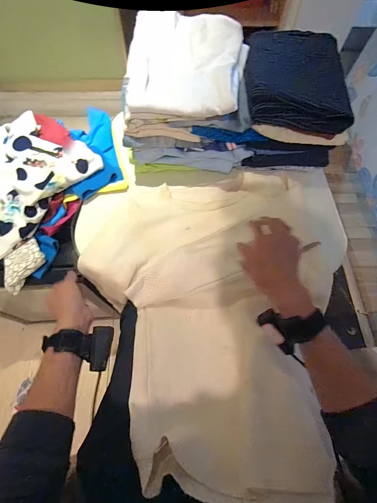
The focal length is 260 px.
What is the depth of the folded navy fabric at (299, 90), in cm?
54.1
